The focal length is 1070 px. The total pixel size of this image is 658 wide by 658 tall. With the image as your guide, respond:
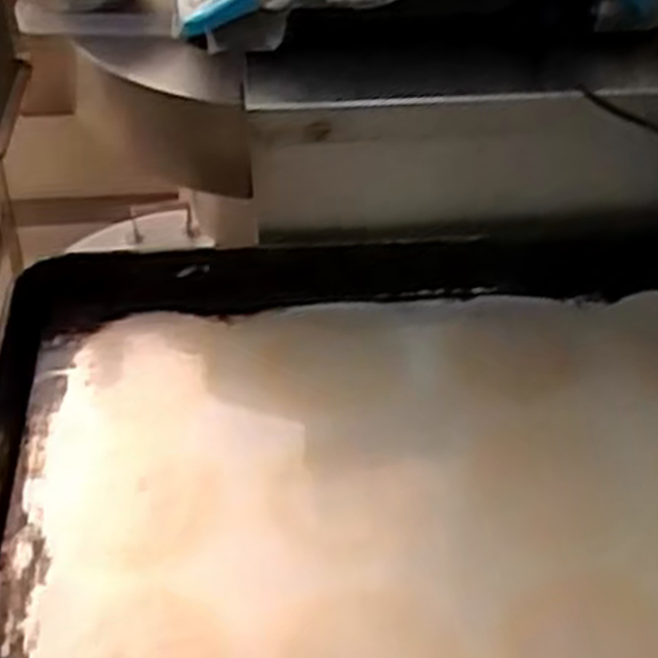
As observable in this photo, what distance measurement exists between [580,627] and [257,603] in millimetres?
190

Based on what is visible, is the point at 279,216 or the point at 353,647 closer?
the point at 353,647

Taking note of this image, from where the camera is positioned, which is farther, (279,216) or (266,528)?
(279,216)

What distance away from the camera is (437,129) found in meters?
0.757

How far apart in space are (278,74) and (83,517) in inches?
13.19

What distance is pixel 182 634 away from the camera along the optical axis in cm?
63.9

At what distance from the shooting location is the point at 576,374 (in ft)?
2.574

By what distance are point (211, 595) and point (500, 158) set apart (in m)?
0.371

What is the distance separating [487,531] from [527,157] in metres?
0.280

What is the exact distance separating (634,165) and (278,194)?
0.272 m

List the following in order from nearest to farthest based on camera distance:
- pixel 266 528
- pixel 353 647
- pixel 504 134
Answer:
pixel 353 647, pixel 266 528, pixel 504 134

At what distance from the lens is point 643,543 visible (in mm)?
667

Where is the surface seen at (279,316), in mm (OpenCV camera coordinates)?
(-38, -10, 828)

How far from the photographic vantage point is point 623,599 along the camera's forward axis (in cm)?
64.3

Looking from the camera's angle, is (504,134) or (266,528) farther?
(504,134)

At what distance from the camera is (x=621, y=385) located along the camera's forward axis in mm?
772

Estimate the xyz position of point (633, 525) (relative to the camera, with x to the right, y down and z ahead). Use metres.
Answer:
(0.190, 0.122, 0.678)

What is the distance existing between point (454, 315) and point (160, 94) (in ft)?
0.927

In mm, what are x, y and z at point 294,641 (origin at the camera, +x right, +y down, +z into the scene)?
(-20, 180, 635)

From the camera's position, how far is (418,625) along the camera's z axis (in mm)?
640

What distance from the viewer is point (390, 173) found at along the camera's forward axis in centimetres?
78.3

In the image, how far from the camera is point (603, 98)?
2.493 ft

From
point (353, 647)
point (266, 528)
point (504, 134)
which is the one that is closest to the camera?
point (353, 647)
